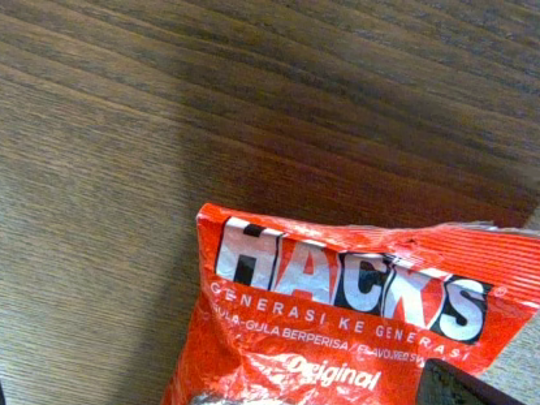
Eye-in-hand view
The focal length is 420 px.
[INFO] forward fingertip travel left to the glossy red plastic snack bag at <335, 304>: 3.2cm.
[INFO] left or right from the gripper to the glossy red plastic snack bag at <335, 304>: Right.
